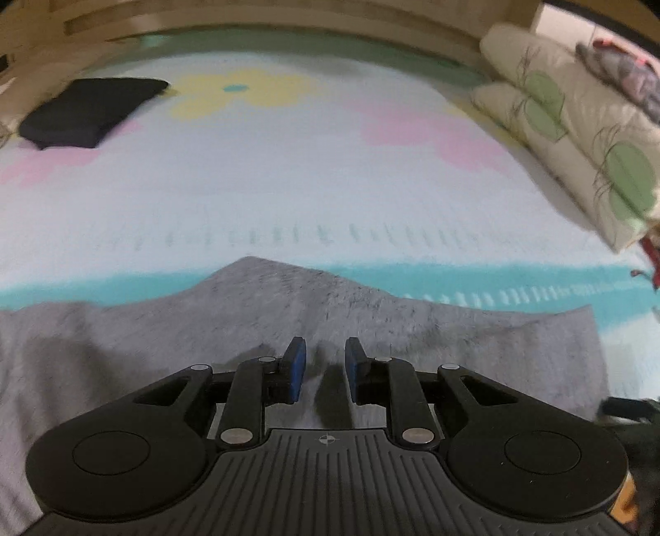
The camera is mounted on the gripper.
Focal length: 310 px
[request] Quick one: depth of the bed sheet @ 289,186, in mm? Answer in JSON.
[reply] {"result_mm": 308}
[request] Tell me the distance between the camera and the folded dark garment @ 87,111. [mm] Answer in JSON.
[reply] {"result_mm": 326}
[request] What distance separates the spot at pixel 331,187 from the camera, in mm? Answer in JSON.
[reply] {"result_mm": 318}
